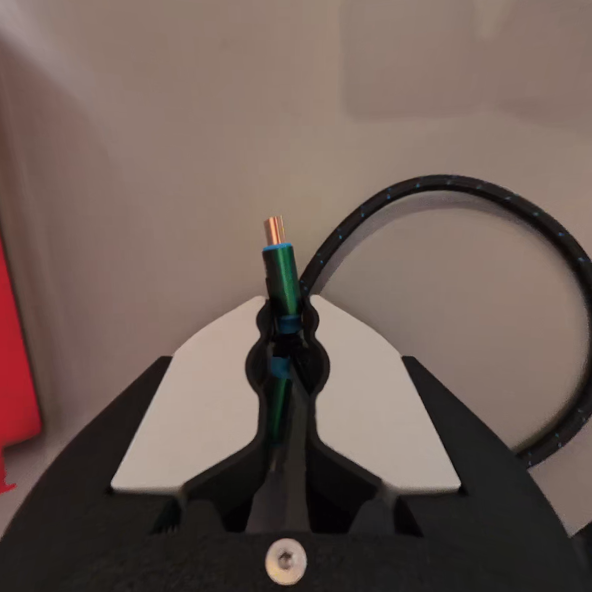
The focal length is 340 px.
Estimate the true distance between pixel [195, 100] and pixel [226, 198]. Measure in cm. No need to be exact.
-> 6cm
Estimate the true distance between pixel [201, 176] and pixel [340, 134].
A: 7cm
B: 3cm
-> A
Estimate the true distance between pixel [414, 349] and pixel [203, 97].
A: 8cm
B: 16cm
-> B
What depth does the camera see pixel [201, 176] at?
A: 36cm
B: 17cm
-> B
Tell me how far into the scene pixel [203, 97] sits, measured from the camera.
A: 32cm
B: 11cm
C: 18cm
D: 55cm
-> C
